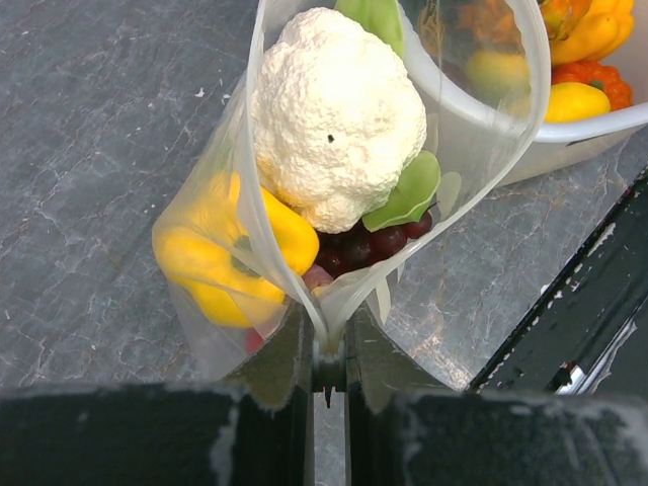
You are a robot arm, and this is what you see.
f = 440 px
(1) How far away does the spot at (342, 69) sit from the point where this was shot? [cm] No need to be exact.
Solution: 21 cm
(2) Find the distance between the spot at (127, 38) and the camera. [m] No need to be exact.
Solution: 0.42 m
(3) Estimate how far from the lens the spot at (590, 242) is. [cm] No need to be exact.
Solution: 39 cm
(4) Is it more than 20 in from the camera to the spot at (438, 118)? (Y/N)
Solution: N
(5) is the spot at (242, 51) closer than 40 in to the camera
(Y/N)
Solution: Y
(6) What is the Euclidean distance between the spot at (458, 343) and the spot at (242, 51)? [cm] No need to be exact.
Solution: 34 cm
